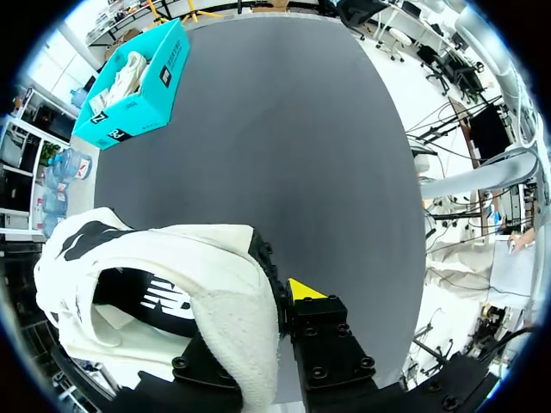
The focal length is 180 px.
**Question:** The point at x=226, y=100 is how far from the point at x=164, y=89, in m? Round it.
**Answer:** 0.18 m

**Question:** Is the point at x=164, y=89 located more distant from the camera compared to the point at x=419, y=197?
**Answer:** No

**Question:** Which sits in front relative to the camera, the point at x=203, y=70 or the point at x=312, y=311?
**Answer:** The point at x=312, y=311

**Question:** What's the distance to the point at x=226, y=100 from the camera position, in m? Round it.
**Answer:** 0.39 m

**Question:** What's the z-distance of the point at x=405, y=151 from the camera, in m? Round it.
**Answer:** 0.41 m

